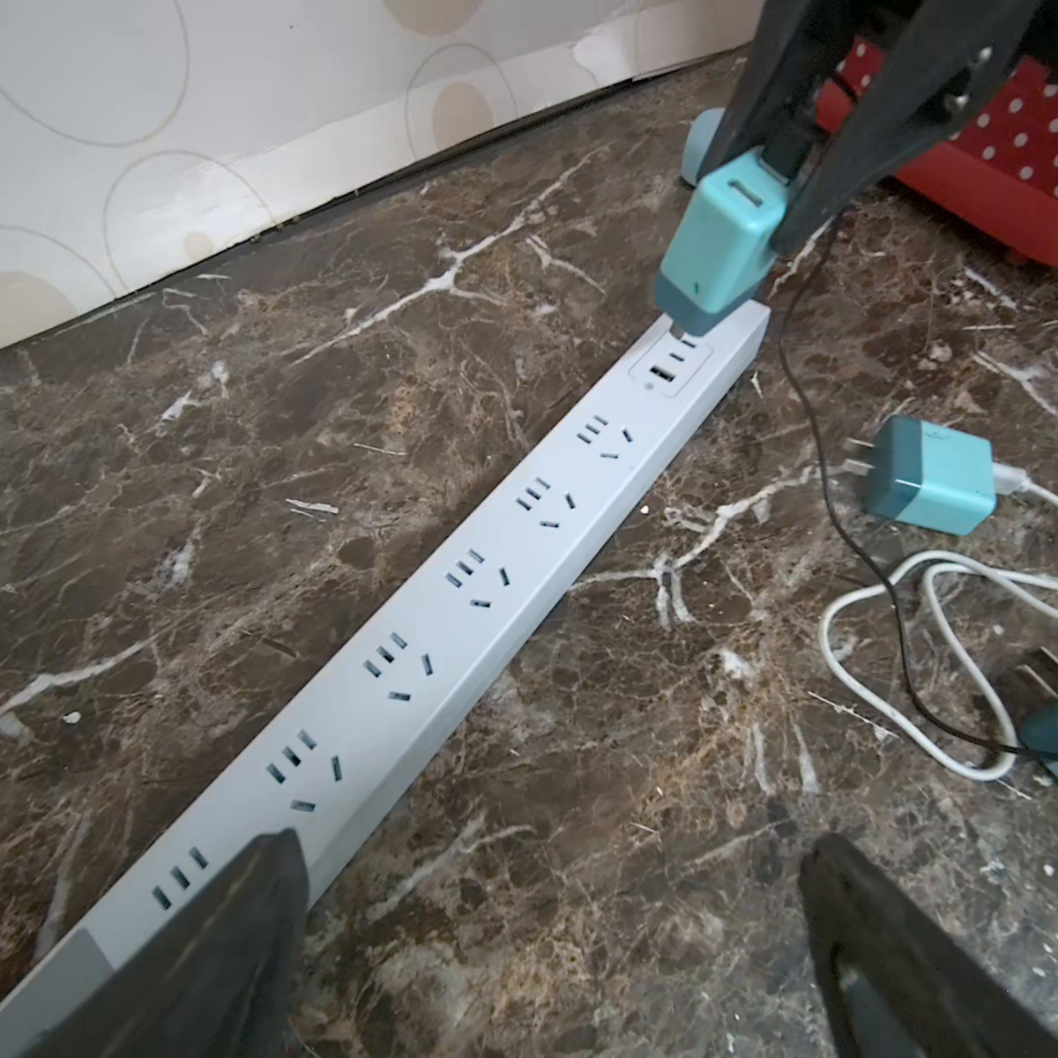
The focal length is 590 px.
Operator: Is the teal charger's width bigger than 20mm? Reply YES or NO.
Robot: YES
Operator: Depth of the teal charger from the viewer (mm)?
Robot: 192mm
Operator: depth of the power strip
I need it in mm.
Robot: 219mm
